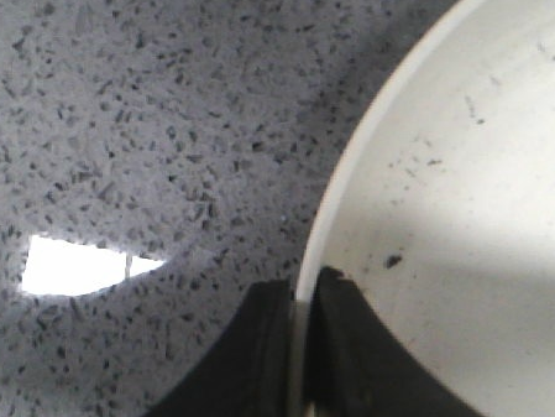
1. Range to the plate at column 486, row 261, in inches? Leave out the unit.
5.7
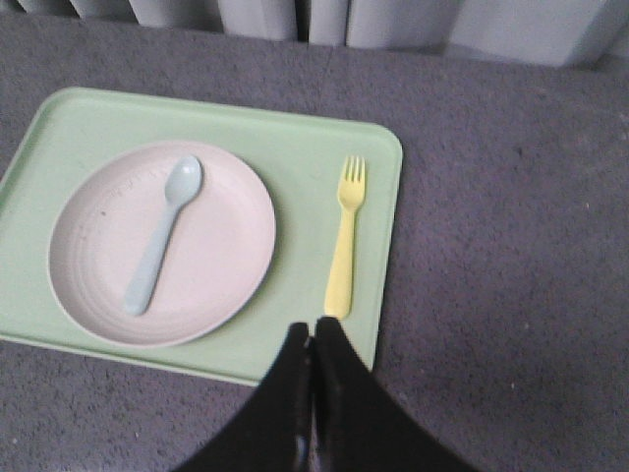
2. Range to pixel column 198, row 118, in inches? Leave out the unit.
19.7
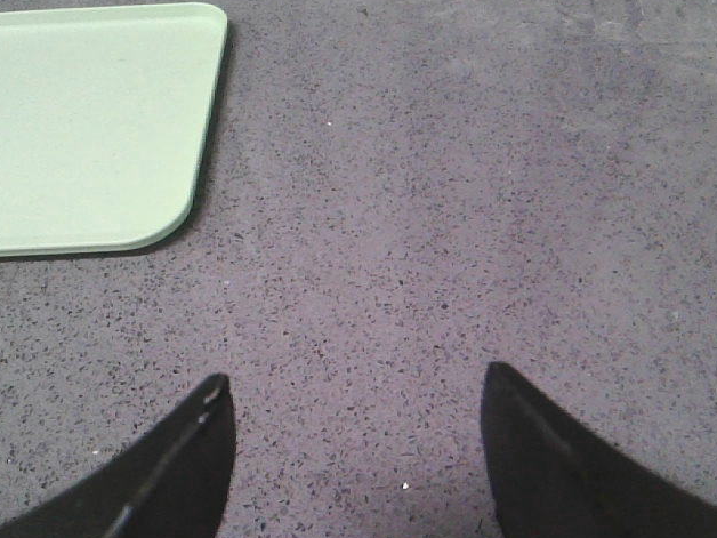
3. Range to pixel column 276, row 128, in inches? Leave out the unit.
15.1
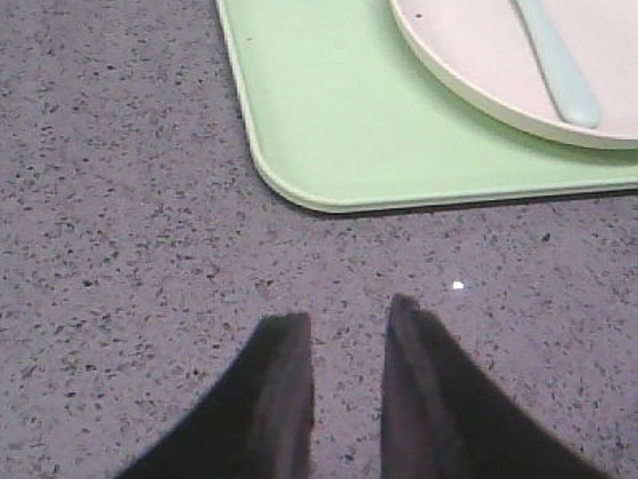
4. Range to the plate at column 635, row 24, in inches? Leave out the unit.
17.4
